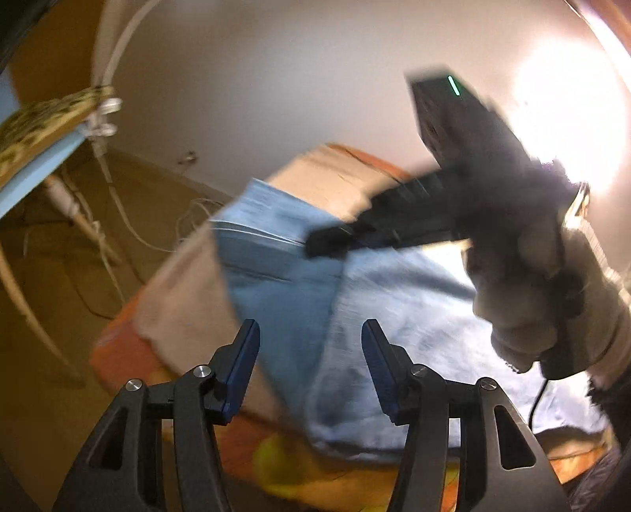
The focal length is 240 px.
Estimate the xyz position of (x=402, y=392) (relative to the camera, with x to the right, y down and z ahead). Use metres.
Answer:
(0.029, 0.044, 0.068)

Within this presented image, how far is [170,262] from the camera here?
0.19m

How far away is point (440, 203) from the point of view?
0.11 m

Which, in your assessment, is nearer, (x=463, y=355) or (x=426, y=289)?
(x=463, y=355)

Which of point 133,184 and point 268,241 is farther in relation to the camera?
point 133,184

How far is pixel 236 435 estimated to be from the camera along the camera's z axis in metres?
0.12

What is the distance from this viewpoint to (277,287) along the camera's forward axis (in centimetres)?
19.8

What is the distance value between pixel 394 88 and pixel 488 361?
0.58 meters

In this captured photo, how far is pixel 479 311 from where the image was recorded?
0.420 feet

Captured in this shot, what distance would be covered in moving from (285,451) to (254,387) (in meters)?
0.05

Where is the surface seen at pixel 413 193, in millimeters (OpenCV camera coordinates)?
(54, -36, 120)

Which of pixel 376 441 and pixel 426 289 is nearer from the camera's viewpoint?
pixel 376 441

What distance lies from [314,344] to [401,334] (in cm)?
7.5

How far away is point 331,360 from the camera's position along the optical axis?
6.45 inches

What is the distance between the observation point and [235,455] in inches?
4.21

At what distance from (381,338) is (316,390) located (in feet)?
0.26

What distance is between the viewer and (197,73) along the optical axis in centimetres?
51.4
